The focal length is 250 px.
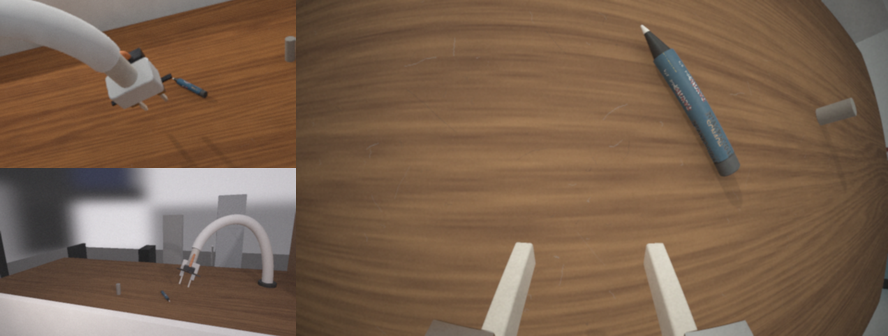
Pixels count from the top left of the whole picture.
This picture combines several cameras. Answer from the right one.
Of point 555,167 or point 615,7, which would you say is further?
point 615,7

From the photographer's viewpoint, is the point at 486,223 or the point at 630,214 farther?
the point at 630,214

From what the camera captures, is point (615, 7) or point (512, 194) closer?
point (512, 194)

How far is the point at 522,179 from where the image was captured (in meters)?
0.122

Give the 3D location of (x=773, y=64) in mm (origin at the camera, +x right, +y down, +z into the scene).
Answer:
(196, -112, 205)

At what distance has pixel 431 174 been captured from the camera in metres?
0.109

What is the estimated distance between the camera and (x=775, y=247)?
6.77 inches

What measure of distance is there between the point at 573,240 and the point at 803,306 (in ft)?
0.955

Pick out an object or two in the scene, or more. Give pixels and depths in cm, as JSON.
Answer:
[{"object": "marker", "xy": [693, 104], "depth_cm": 14.2}, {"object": "cylinder", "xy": [835, 112], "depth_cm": 19.6}]

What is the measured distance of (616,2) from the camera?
0.501 feet

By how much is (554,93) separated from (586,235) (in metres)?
0.078

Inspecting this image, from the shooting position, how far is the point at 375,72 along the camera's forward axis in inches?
4.00

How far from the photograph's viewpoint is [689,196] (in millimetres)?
149

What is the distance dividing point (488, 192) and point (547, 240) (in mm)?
38

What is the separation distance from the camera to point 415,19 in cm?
11.1

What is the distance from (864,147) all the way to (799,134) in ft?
1.298

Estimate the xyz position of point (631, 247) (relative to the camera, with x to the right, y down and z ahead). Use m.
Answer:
(0.022, 0.044, 0.134)

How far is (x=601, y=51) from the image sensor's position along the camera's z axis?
0.470ft
